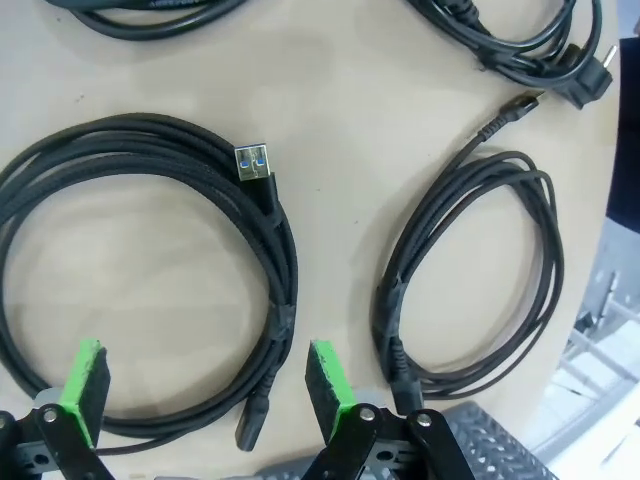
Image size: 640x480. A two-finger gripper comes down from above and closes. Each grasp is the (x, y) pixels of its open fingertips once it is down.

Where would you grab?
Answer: [[355, 345], [410, 315]]

